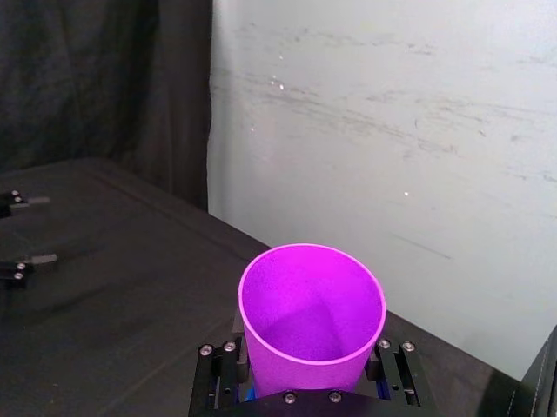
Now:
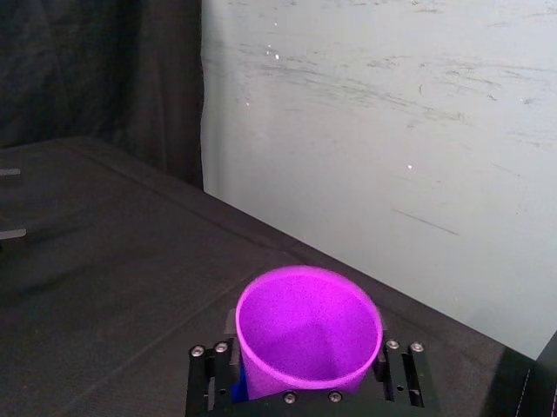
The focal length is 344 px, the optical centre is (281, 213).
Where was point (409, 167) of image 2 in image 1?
[406, 194]
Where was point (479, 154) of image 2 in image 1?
[471, 184]
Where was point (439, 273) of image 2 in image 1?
[435, 295]
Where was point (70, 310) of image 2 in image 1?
[91, 329]
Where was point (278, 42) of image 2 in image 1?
[282, 73]
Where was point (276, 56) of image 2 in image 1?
[280, 87]
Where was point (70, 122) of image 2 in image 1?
[82, 144]
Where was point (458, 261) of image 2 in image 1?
[452, 284]
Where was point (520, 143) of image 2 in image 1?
[508, 176]
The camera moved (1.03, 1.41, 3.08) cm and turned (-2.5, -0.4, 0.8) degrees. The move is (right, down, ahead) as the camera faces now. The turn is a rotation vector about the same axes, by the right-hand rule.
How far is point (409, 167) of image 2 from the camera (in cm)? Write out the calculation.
Same point in image 1: (406, 194)
Lens distortion: small
Without the rotation = (406, 194) rotated by (2.5, 0.4, -0.8) degrees = (409, 177)
Shift in y = 177 - 167 = 10 px
Pixels from centre = 177 - 213 = -36 px
Depth = (focal length * move down - pixels from centre * move ahead) / shift = (344 * 1.41 - (-36) * 3.08) / 10 = (485.04 - (-110.88)) / 10 = 595.92 / 10 = 59.6 cm
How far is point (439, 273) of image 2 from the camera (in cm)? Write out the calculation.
Same point in image 1: (435, 295)
Lens distortion: small
Without the rotation = (435, 295) rotated by (2.5, 0.4, -0.8) degrees = (437, 277)
Shift in y = 277 - 273 = 4 px, too small to triangulate
Depth by eye ~ 61.6 cm
